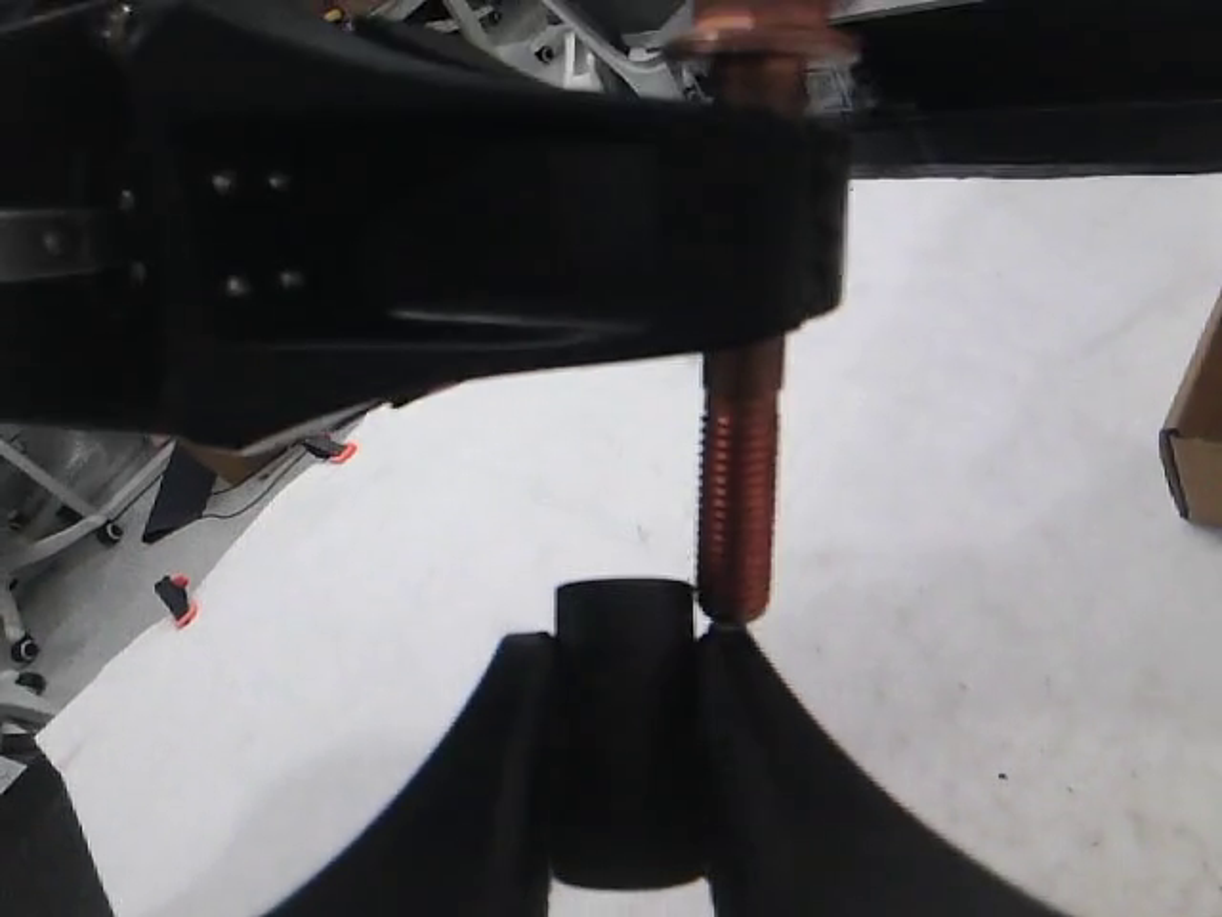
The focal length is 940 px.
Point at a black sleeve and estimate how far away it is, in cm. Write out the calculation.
Position in the image: (625, 746)
Edges: (560, 734), (695, 734)
Apparent size = 695 − 560 = 135 px
Real size ≈ 1.5 cm
Depth = focal length × real size / apparent size = 940 × 1.5 / 135 = 10.4 cm
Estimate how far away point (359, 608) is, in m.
0.55
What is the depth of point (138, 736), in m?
0.57
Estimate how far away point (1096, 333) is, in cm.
42.8
